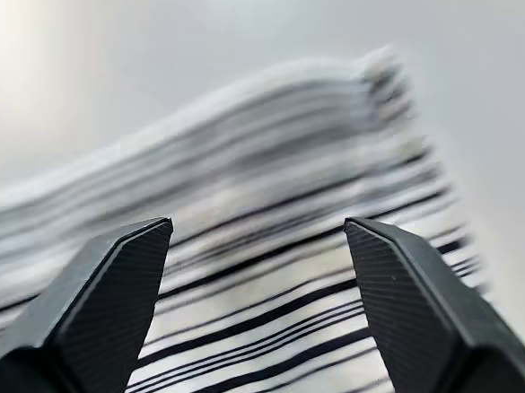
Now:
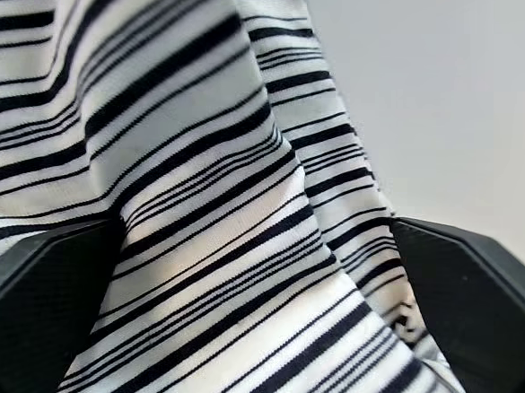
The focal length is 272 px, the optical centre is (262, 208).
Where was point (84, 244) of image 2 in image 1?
on the gripper
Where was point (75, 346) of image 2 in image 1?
on the gripper
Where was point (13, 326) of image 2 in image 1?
on the gripper
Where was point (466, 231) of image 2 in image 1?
on the gripper
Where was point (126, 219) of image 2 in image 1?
moved
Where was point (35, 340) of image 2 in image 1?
on the gripper
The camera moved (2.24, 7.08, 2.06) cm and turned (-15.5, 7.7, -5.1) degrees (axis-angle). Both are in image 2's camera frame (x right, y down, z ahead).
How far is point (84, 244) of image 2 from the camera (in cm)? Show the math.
In image 1: it moves with the camera, so can't triangulate
Depth by eye ≈ 7.6 cm
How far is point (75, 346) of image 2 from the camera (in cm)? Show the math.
In image 1: it moves with the camera, so can't triangulate
Depth by eye ≈ 7.4 cm
